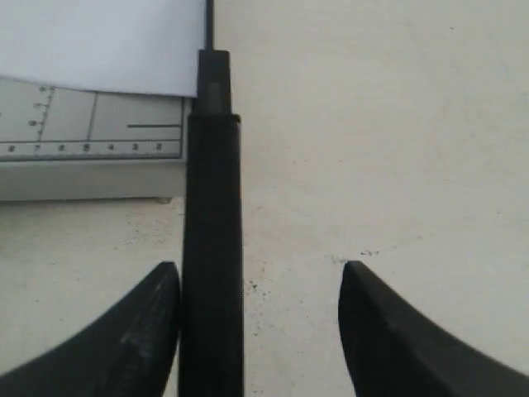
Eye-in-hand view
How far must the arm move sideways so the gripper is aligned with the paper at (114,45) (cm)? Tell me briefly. Approximately 7.2 cm to the left.
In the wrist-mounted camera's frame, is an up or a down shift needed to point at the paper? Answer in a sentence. Head up to aim at the paper.
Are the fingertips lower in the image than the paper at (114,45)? Yes.
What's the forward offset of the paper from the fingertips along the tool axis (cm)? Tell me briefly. About 11.2 cm.
